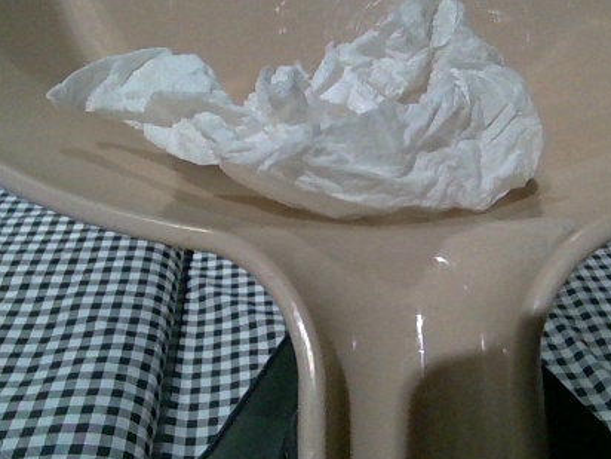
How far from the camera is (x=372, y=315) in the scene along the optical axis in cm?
8.0

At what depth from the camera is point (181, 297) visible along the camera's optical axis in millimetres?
749

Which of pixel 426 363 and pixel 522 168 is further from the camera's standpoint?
pixel 522 168

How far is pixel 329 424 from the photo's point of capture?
7.2 cm

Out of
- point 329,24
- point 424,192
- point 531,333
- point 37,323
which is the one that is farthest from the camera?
point 37,323

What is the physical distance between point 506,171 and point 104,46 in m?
0.118

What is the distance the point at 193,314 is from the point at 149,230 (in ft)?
2.180

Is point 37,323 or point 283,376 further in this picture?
point 37,323

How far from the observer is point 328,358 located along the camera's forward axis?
7.5 centimetres

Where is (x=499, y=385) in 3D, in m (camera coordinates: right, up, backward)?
(0.024, -0.019, -0.072)

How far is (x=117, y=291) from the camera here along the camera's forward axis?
25.48 inches

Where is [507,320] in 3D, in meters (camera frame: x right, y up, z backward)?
(0.026, -0.011, -0.074)

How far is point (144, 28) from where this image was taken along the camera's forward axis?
0.554 feet

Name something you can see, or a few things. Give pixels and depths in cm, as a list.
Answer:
- checked bed sheet (5, 339): 60.4 cm

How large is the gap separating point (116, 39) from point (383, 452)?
14.1 cm

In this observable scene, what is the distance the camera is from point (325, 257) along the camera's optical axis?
3.40 inches

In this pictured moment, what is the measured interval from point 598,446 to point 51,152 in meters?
0.107

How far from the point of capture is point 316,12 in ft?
0.516
